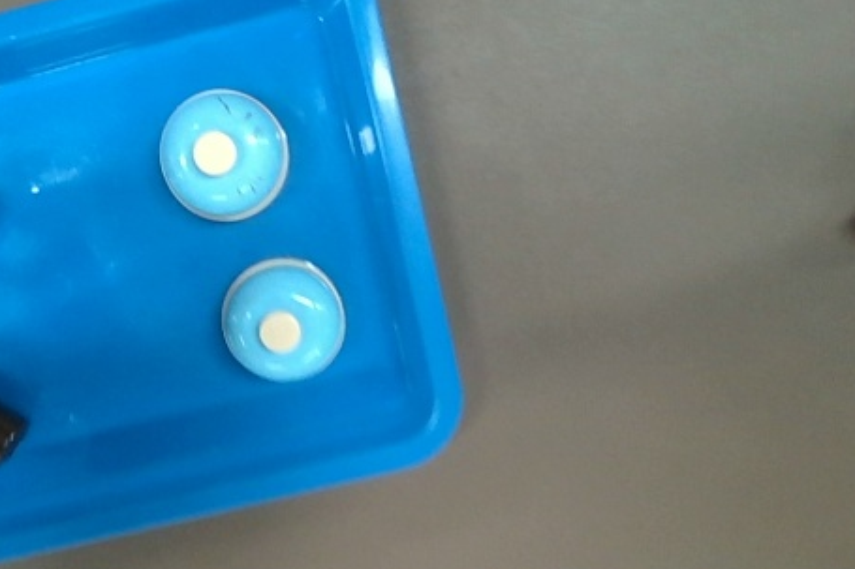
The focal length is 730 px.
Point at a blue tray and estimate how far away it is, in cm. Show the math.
Position in the image: (76, 293)
Edge pixels: (26, 8), (159, 525)
Span in the image = √((159 - 26)² + (525 - 8)²) = 534 px
True span ≈ 26.1 cm
Distance from the camera = focal length × true span / span in the image = 730 × 26.1 / 534 = 35.7 cm
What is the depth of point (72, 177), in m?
0.377
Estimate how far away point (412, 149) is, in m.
0.376
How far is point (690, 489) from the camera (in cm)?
40.9
